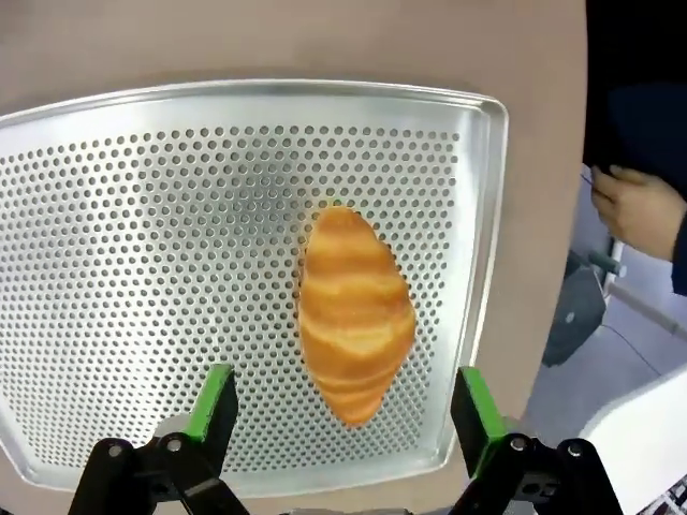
1. Looking at a transparency of this image from its reverse side, is the perforated metal tray at (158, 206) to the left or right?
right
2. On which side should I place a label so it sits over the perforated metal tray at (158, 206), left or right?
left
